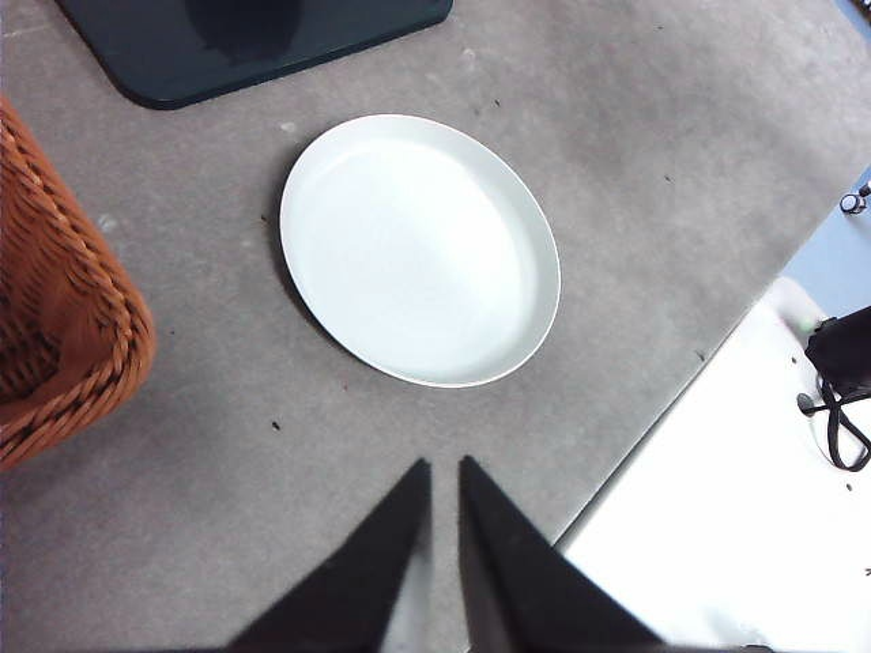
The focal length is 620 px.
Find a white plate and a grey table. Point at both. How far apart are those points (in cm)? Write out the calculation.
White plate: at (418, 249), depth ≈ 39.6 cm
Grey table: at (652, 178), depth ≈ 52.8 cm
Difference across the image ≈ 20.8 cm
Depth difference = 52.8 - 39.6 = 13.2 cm
Total distance = sqrt(difference across the image^2 + depth difference^2) = sqrt(20.8^2 + 13.2^2) = 24.6 cm
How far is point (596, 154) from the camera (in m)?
0.51
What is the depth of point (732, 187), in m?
0.57
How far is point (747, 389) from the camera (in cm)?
48.3
